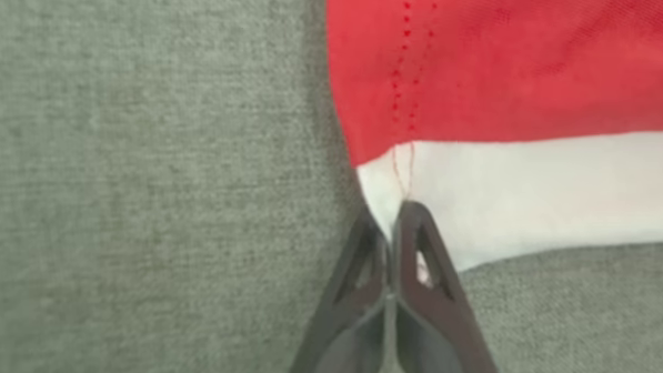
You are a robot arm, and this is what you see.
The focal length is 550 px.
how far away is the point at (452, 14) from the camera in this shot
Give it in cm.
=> Approximately 8.9 cm.
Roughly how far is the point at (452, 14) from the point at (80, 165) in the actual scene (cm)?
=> Looks like 6.4 cm.
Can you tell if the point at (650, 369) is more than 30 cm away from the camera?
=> no
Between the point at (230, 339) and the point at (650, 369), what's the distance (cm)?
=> Just about 9.0 cm.
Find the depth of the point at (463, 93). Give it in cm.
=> I'd say 9.4 cm.
